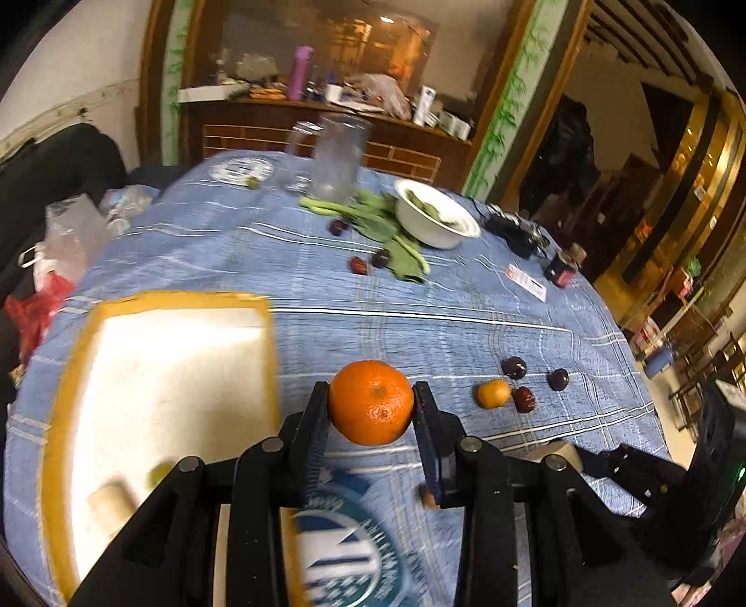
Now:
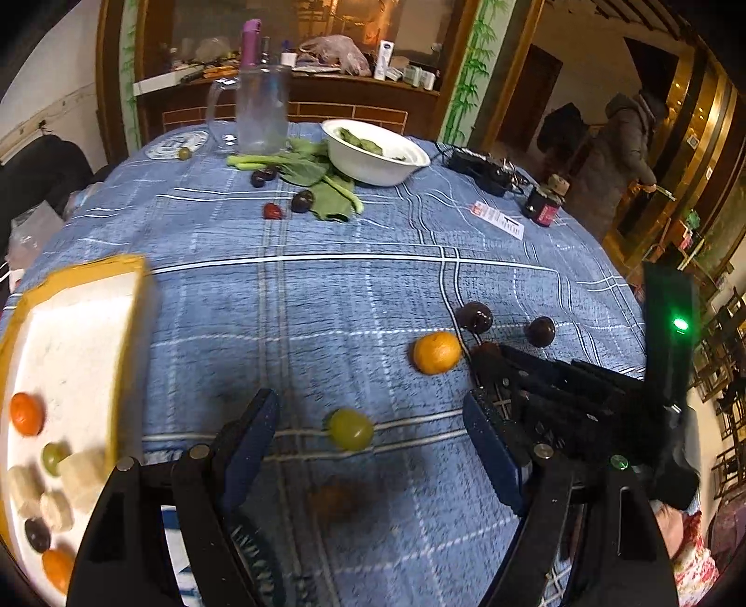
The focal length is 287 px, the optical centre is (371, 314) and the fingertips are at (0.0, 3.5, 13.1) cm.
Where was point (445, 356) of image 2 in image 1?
[498, 396]
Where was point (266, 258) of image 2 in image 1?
[370, 313]
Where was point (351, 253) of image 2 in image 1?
[432, 314]
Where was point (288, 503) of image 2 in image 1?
[403, 500]
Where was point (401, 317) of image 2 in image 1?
[466, 366]
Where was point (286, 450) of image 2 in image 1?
[401, 461]
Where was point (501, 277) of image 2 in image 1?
[531, 336]
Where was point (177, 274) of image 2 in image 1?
[287, 315]
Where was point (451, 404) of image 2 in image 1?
[500, 430]
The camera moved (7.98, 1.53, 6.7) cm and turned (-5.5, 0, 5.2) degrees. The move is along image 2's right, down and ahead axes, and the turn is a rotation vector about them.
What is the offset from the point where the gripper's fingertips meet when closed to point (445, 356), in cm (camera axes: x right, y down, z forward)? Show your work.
In image 1: (498, 396)
Lens distortion: too large to triangulate
Estimated depth ~ 18.1 cm
Right of the camera ~ 4.8 cm
Down from the camera ~ 2.8 cm
From the fingertips = (right, down, depth) - fingertips = (4.8, 2.8, 18.1) - (0.0, 3.5, 13.1) = (4.8, -0.7, 5.0) cm
Between the fingers? no
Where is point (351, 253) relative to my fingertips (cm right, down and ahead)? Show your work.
In image 1: (432, 314)
Lens distortion: small
Without the rotation = (432, 314) rotated by (5.5, 0, -5.2) degrees = (431, 281)
Shift in x = 431 - 351 = 80 px
Pixels from centre = 431 - 371 = 60 px
Depth = (focal length * move right - pixels from centre * move ahead) / shift = (287 * 7.98 - 60 * 6.7) / 80 = (2290.26 - 402) / 80 = 1888.26 / 80 = 23.6 cm
Right of the camera = (x - centre x) * depth / focal length = (351 - 371) * 23.6 / 287 = -1.6 cm
Down from the camera = (y - centre y) * depth / focal length = (253 - 314) * 23.6 / 287 = -5.0 cm
From the fingertips = (right, down, depth) - fingertips = (-1.6, -5.0, 23.6) - (0.0, 3.5, 13.1) = (-1.6, -8.5, 10.5) cm
Between the fingers? no
